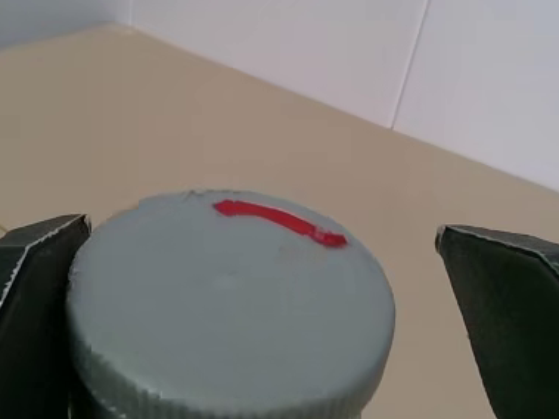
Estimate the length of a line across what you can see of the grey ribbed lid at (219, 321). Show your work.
Physical size ≈ 4.2 cm
Edges: (69, 308), (390, 337)
Size in the image = √((390 − 69)² + (337 − 308)²) = 322 px
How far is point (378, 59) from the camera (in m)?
0.608
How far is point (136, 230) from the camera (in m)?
0.084
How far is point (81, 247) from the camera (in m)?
0.084
